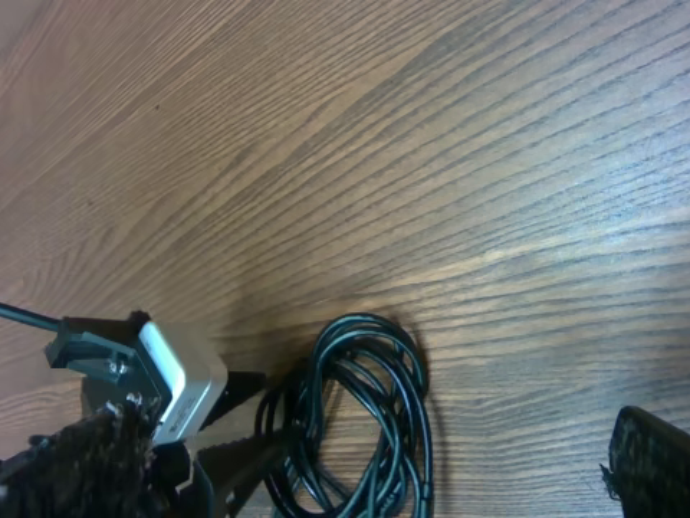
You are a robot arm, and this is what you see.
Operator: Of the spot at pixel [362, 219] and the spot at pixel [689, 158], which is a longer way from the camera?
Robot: the spot at pixel [362, 219]
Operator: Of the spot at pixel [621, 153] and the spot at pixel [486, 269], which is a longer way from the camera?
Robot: the spot at pixel [486, 269]
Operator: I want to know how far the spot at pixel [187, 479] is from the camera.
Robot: around 9.3 in
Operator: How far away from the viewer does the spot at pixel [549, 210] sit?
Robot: around 8.5 in
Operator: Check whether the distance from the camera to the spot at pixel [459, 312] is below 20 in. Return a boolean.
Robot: true
